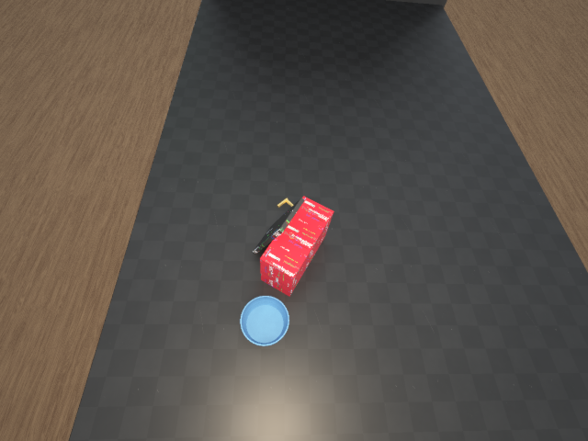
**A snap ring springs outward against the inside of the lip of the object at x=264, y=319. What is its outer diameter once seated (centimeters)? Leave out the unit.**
7

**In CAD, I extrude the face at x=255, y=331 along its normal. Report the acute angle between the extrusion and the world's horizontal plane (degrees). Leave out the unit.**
90

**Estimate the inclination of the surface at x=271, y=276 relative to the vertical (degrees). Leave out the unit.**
0

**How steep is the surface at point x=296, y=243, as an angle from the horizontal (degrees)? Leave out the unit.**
0

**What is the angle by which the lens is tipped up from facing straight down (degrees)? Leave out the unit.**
31

